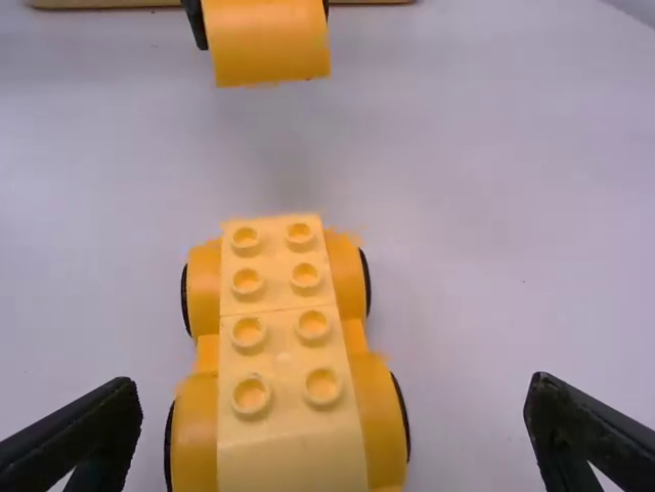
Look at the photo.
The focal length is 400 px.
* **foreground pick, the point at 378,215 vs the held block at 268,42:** held block at 268,42
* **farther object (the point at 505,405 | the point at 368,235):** point at 368,235
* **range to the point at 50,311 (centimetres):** 15.0
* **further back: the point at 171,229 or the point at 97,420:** point at 171,229
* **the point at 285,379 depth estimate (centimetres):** 9.6
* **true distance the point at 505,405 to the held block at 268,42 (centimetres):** 13.4
